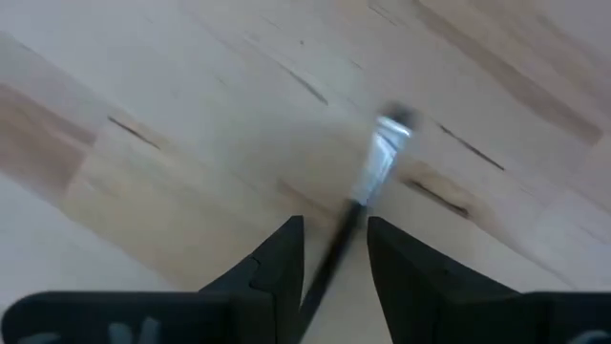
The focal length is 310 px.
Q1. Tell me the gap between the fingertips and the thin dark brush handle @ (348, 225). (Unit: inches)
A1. 0.2 inches

